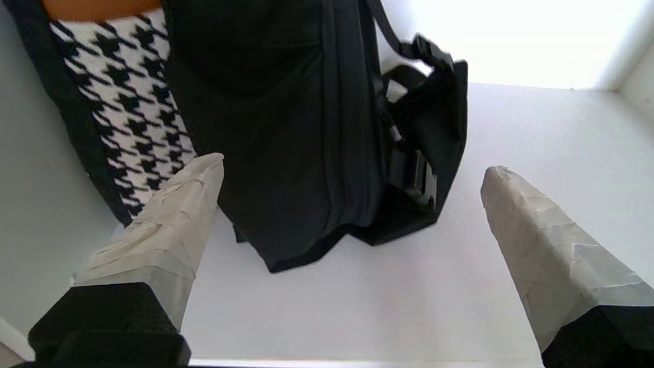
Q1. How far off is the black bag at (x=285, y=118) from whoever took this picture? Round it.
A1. Roughly 21 centimeters from the viewpoint.

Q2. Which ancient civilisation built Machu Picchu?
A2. The Inca

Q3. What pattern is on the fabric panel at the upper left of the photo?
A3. Houndstooth

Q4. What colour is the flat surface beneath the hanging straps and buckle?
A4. White

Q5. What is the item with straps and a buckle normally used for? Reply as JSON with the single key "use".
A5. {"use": "carrying belongings"}

